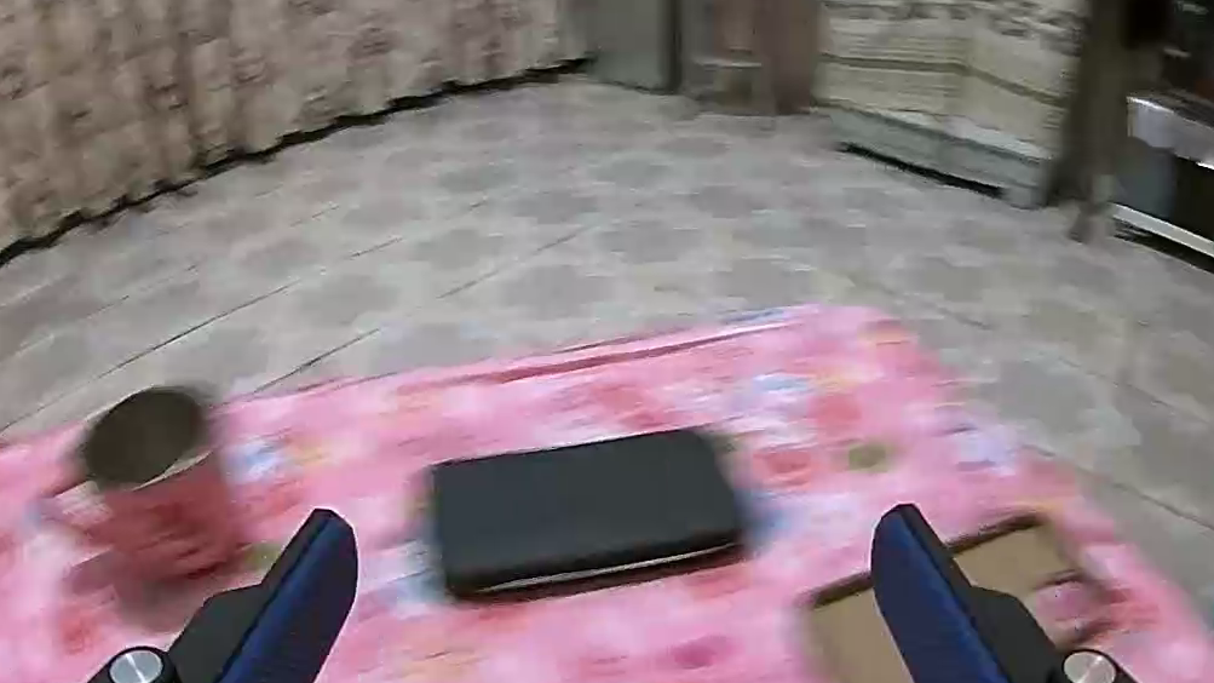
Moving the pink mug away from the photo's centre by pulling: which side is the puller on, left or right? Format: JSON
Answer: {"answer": "left"}
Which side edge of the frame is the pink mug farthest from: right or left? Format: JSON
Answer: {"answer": "right"}
